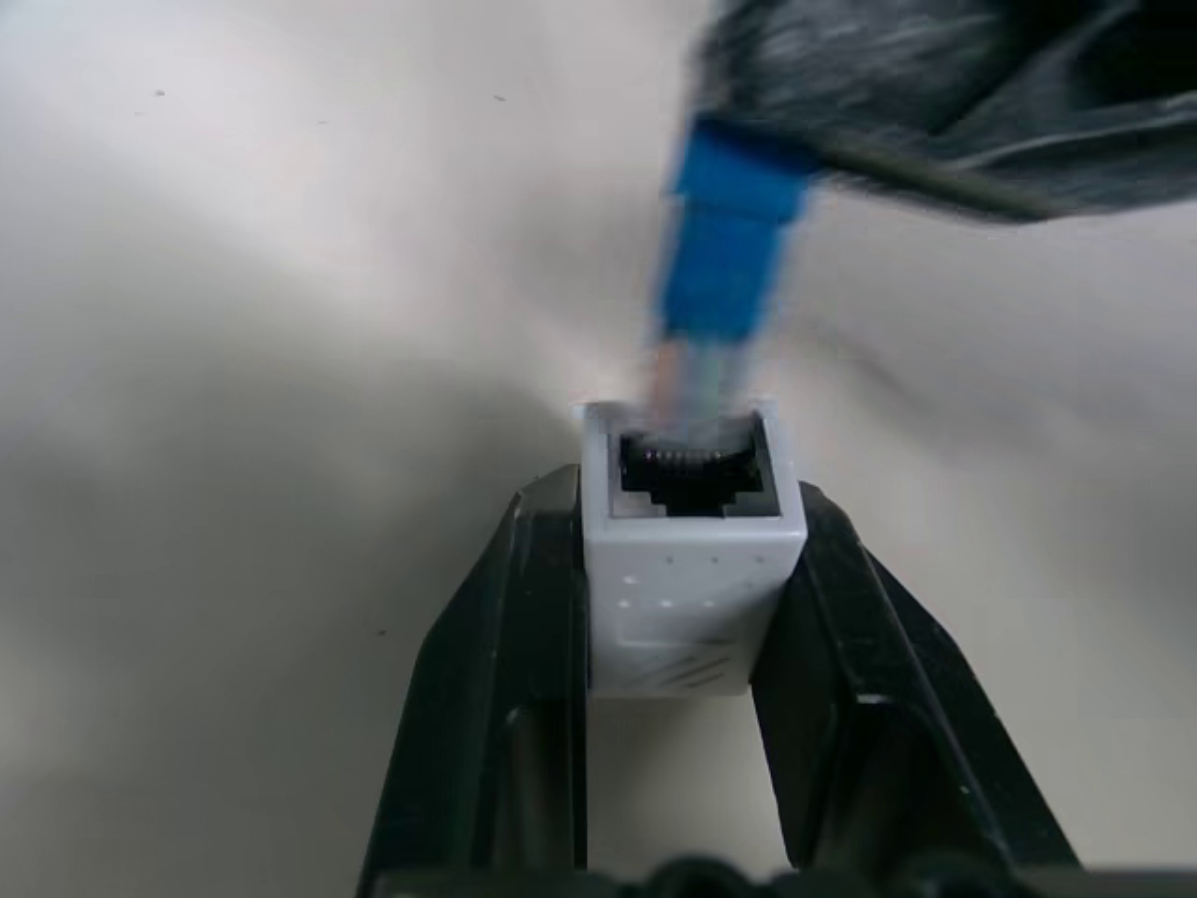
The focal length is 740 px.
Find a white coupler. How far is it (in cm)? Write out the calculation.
Pixel: (683, 560)
Endpoints: (585, 550), (803, 547)
Size in pixels = sqrt((803 - 585)^2 + (550 - 547)^2) = 218 px
Real size ≈ 2.1 cm
Depth = focal length * real size / size in pixels = 740 * 2.1 / 218 = 7.1 cm
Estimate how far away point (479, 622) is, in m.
0.07
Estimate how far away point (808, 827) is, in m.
0.07
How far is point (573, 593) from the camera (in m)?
0.07
